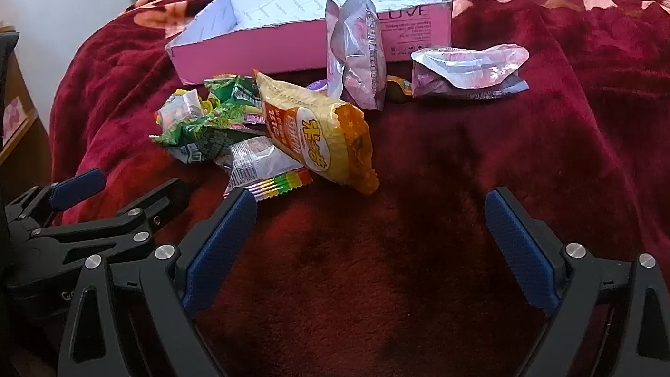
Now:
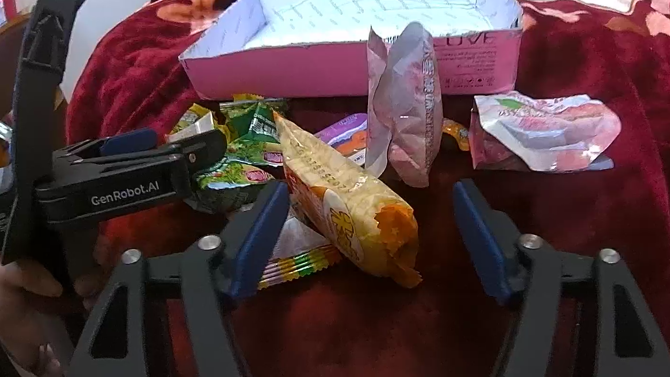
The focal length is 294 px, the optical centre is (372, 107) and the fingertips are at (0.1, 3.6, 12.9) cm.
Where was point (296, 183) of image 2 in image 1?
[275, 117]
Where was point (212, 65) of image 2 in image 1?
[195, 50]
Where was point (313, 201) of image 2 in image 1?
[288, 126]
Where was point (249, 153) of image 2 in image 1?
[231, 115]
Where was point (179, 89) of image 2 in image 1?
[161, 81]
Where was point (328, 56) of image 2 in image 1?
[296, 33]
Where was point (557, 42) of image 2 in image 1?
[491, 18]
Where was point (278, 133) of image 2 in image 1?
[258, 88]
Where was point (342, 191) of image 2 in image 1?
[310, 106]
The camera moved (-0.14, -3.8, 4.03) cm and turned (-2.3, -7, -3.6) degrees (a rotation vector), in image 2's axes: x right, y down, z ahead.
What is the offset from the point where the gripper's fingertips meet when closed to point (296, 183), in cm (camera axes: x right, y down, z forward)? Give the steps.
Same point in image 1: (275, 117)
Lens distortion: small
Without the rotation = (275, 117) rotated by (2.3, 7, 3.6) degrees = (313, 100)
Parallax in y = 100 - 183 = -83 px
Pixels from centre = 100 - 107 = -7 px
Depth = (focal length * move down - pixels from centre * move ahead) / parallax = (294 * (-3.8) - (-7) * 4.03) / (-83) = (-1117.2 - (-28.21)) / (-83) = -1088.99 / (-83) = 13.1 cm
Right of the camera ≈ -3.5 cm
Down from the camera ≈ 3.6 cm
From the fingertips = (right, down, depth) - fingertips = (-3.5, 3.6, 13.1) - (0.1, 3.6, 12.9) = (-3.6, 0.0, 0.2) cm
Between the fingers? maybe
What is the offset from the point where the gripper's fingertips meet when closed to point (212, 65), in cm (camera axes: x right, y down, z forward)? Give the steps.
Same point in image 1: (195, 50)
Lens distortion: too large to triangulate
Depth by eye ≈ 21.6 cm
Right of the camera ≈ -13.3 cm
Down from the camera ≈ -3.5 cm
From the fingertips = (right, down, depth) - fingertips = (-13.3, -3.5, 21.6) - (0.1, 3.6, 12.9) = (-13.4, -7.1, 8.7) cm
Between the fingers? no
